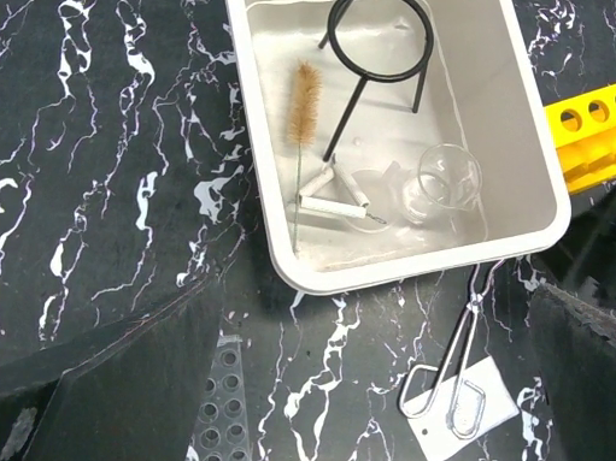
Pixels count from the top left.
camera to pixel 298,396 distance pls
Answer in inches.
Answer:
17.6
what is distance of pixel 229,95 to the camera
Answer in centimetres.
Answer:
49.8
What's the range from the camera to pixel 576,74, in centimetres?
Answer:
54.7
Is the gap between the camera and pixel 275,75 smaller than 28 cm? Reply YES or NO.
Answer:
NO
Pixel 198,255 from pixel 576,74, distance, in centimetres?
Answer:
44.8
